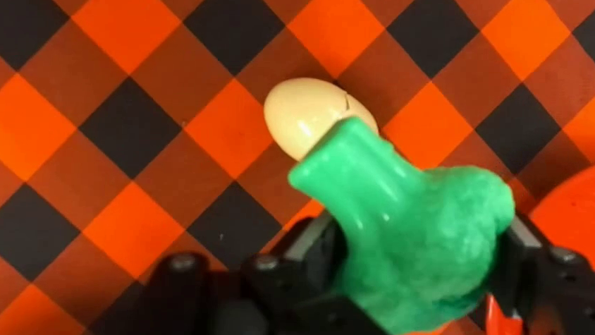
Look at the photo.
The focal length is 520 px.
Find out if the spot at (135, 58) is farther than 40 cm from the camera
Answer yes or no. No
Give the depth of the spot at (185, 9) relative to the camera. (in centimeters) The depth is 28.3 cm.
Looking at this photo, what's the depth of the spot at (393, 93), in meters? 0.302 m from the camera.
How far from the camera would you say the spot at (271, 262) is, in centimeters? Maybe 12.1 cm.
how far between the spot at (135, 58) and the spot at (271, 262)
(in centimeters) Estimated: 20.1 cm.
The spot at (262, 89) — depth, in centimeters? Maybe 29.4 cm.
